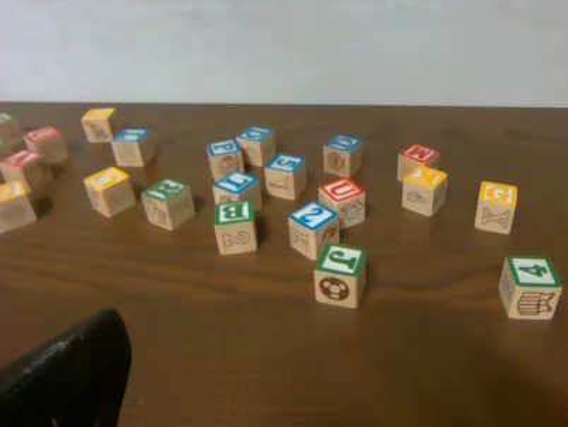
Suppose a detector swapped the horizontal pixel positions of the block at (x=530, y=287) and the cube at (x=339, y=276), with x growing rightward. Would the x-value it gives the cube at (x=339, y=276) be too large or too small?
too large
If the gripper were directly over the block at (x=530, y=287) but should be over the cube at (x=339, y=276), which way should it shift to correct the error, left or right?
left
